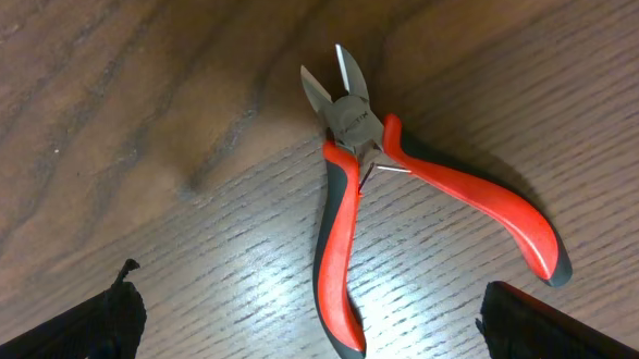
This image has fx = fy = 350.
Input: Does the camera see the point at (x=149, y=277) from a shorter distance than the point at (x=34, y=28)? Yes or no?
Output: No.
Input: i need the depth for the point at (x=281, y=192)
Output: 12.3 centimetres.
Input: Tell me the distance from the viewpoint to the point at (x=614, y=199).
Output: 11.9 centimetres.
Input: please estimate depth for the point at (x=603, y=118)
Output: 11.2 centimetres.
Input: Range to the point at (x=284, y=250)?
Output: 12.9 centimetres.
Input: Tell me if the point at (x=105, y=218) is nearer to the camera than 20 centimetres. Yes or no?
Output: Yes.
